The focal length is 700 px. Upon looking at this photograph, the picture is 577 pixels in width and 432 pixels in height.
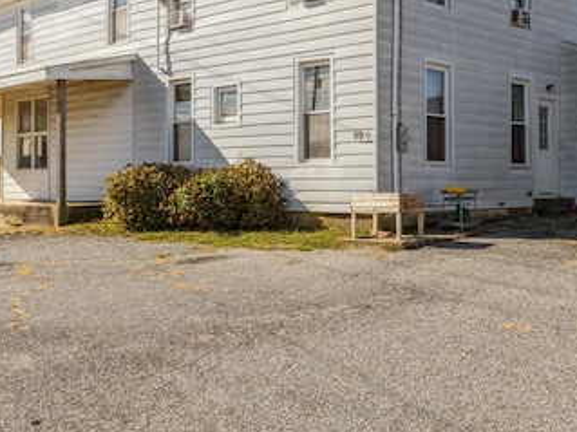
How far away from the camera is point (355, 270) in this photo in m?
8.74

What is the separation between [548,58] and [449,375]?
13.2 meters

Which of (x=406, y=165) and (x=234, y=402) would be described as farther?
(x=406, y=165)

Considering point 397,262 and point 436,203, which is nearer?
point 397,262

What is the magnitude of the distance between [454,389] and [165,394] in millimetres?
1775

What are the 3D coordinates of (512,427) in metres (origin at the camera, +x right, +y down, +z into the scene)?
(1.19, 1.12, 3.82)

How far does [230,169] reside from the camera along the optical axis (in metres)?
13.5

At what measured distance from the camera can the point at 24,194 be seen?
19679 mm

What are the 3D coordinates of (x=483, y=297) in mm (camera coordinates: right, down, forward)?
(1942, 799, 7028)

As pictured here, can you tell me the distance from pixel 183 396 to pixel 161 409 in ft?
0.74

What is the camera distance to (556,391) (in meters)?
4.33

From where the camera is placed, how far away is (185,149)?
15344mm

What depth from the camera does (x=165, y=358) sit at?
17.0ft

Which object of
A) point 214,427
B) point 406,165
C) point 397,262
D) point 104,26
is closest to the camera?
point 214,427

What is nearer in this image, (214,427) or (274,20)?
(214,427)

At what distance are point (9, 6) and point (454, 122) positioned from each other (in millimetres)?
14106

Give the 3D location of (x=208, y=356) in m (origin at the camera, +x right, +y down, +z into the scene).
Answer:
(-0.57, 1.01, 5.19)

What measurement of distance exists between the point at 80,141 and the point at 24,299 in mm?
11031

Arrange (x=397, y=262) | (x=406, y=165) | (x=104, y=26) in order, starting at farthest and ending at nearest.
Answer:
(x=104, y=26) > (x=406, y=165) > (x=397, y=262)

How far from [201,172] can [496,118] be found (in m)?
6.24

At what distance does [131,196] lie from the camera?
45.5 feet

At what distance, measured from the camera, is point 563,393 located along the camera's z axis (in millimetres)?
4302

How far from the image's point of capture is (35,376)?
15.9ft
